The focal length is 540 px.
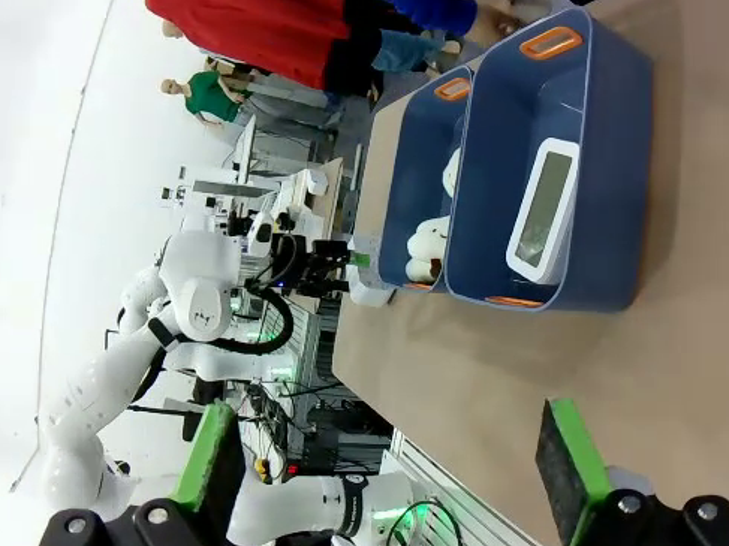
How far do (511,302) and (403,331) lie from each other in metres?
0.42

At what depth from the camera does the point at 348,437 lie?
2.56 meters

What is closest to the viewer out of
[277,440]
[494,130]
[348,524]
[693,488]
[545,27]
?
[693,488]

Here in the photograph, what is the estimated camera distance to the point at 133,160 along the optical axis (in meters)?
3.37

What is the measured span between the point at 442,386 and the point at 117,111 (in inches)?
131.81

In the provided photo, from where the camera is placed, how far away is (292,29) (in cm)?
225.1

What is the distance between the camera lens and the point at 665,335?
40.2cm

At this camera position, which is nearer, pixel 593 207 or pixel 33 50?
pixel 593 207

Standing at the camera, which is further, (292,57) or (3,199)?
(3,199)

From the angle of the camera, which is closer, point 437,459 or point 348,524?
point 437,459

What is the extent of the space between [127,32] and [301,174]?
2.13m

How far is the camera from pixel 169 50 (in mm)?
3383

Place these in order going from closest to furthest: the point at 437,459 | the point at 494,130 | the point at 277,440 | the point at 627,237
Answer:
the point at 627,237, the point at 494,130, the point at 437,459, the point at 277,440

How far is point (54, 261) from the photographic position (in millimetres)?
3213

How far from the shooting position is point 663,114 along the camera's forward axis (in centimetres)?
42.8

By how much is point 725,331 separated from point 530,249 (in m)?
0.21

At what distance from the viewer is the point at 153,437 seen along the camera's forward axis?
338.5 cm

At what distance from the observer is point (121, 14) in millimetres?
3233

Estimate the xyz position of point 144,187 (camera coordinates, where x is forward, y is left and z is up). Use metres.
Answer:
(3.412, 1.473, 0.567)

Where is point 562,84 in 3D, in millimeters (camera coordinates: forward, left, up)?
(563, -223, 213)

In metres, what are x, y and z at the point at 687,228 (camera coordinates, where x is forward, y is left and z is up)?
(0.395, -0.268, 0.037)

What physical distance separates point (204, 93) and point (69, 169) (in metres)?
1.04

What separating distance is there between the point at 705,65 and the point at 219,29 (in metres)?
2.23
